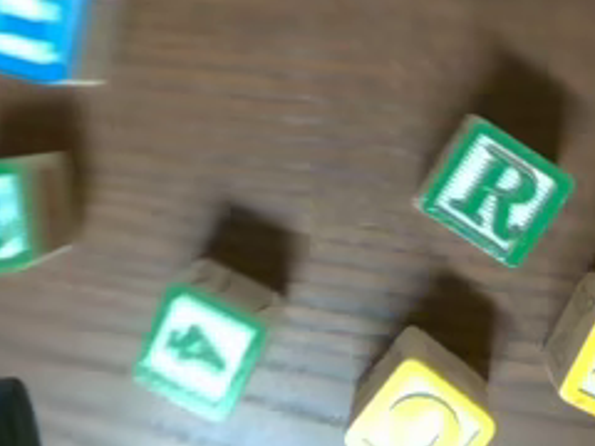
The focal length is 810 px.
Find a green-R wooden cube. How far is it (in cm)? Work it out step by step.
Pixel: (494, 194)
Edge pixels: (442, 158), (546, 225)
Span in pixels = sqrt((546 - 442)^2 + (225 - 158)^2) = 124 px
Actual span ≈ 3.1 cm
Depth = focal length * actual span / span in pixels = 810 * 3.1 / 124 = 20.2 cm
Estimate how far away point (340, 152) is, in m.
0.238
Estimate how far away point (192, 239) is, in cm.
24.6
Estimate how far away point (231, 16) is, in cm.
24.1
